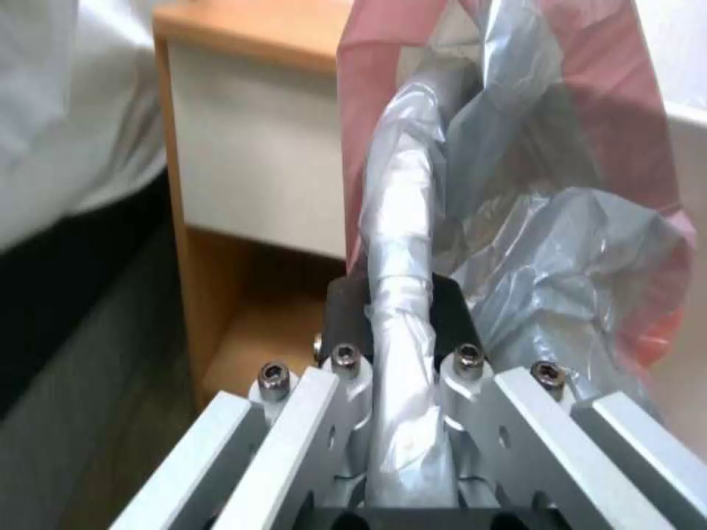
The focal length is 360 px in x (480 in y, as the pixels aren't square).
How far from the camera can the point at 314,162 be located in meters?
0.354

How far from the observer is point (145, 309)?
57.8 cm

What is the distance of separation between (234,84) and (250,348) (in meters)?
0.342

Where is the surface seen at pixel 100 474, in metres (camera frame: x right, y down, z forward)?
(-0.347, 0.213, 0.484)

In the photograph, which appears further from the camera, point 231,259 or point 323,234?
point 231,259

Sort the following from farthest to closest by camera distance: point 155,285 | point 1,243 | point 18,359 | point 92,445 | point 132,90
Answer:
point 155,285 → point 92,445 → point 132,90 → point 18,359 → point 1,243

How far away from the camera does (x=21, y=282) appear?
292mm

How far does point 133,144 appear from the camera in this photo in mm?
397

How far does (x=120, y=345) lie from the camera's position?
1.726 feet

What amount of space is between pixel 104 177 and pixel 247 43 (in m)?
0.184

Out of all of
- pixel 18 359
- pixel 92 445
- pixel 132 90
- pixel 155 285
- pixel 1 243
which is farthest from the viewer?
pixel 155 285

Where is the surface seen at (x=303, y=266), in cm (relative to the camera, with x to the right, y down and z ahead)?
(-10.4, 0.2, 73.2)

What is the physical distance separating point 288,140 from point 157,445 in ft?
1.327

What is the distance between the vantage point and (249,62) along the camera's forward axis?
31.6 cm

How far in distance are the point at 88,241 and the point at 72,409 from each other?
0.176 m

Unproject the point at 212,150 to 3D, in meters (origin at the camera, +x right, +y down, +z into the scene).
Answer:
(-0.142, -0.086, 0.357)

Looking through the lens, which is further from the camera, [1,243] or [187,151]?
[187,151]

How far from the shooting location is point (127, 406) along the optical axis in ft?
1.802

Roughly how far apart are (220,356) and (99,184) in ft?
0.889

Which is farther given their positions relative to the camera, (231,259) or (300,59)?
(231,259)

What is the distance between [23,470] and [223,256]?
0.278 metres

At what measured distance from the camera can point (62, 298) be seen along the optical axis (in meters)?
0.356

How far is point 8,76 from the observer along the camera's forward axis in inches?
7.67
